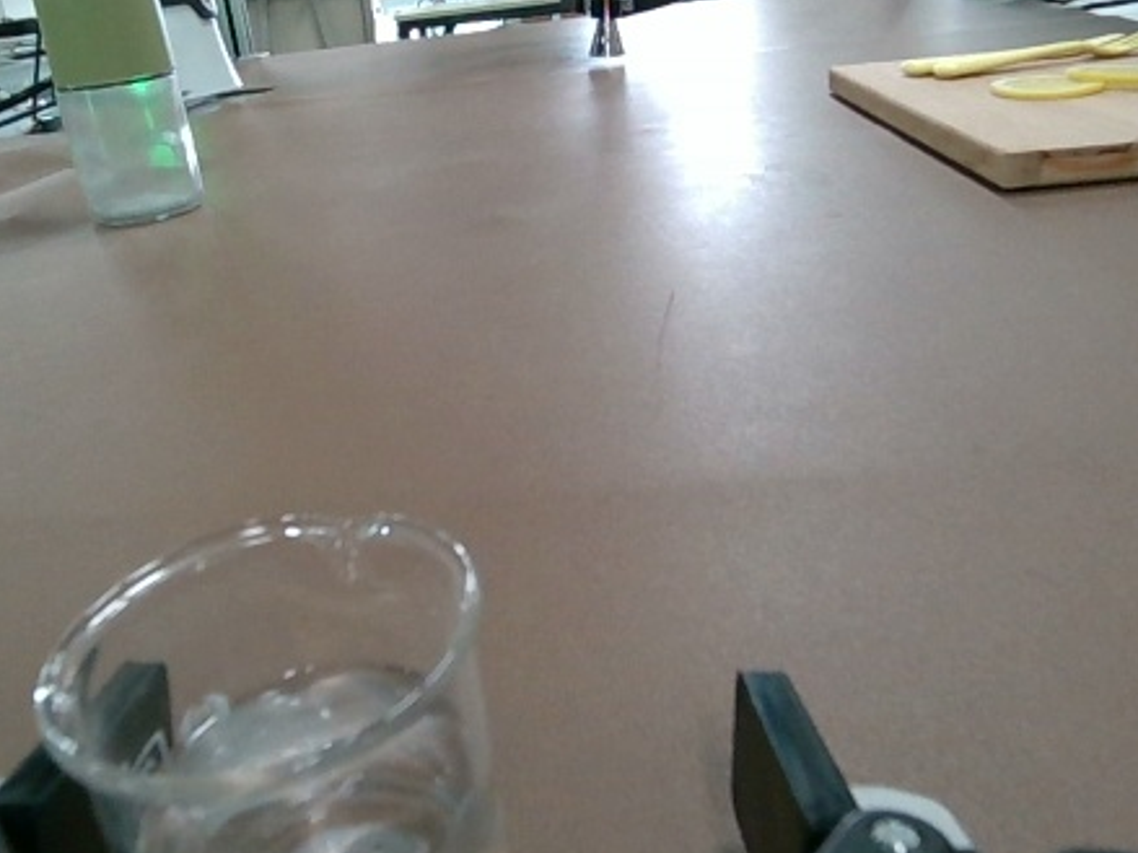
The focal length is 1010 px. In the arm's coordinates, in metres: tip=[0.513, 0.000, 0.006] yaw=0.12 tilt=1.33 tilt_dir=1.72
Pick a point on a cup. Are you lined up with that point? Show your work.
Cup: pixel (283, 766)
Spot straight below the gripper: (459, 693)
Error right in the image ≈ -0.015 m
Error up in the image ≈ -0.041 m
Image right, in the arm's axes = (cos(yaw), sin(yaw)) = (cos(0.12), sin(0.12)) = (0.993, 0.120)
Image up, in the arm's axes = (-sin(yaw), cos(yaw)) = (-0.120, 0.993)
Move = error right × image right + error up × image up = -0.015 × (0.993, 0.120) + (-0.041) × (-0.120, 0.993) = (-0.010, -0.043) m
New position = tip + move = (0.513, 0.000) + (-0.010, -0.043) = (0.503, -0.043) m
Length of the move = √((-0.010)² + (-0.043)²) = 0.044 m
Lined up (within 0.02 m)? 0.044 ≥ 0.02, so no
